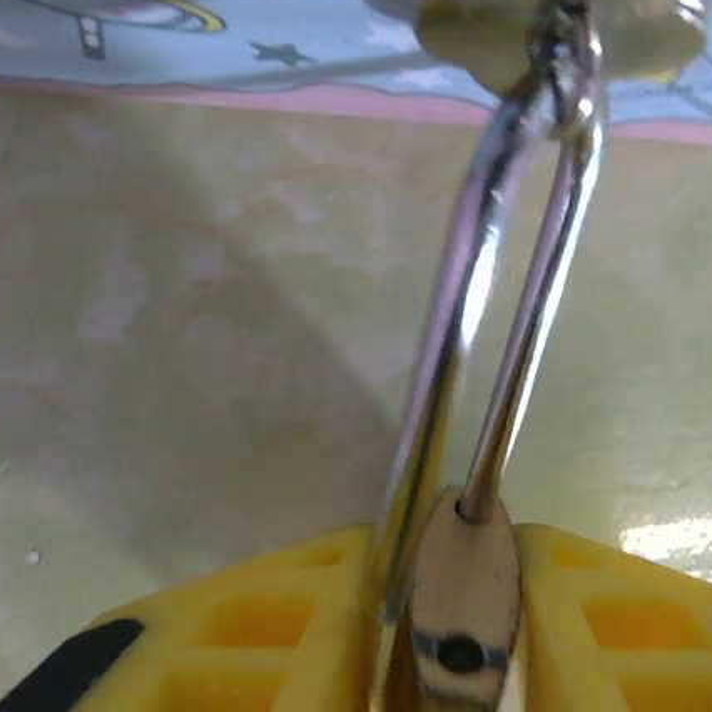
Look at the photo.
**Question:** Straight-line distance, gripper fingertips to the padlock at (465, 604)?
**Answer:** around 0.023 m

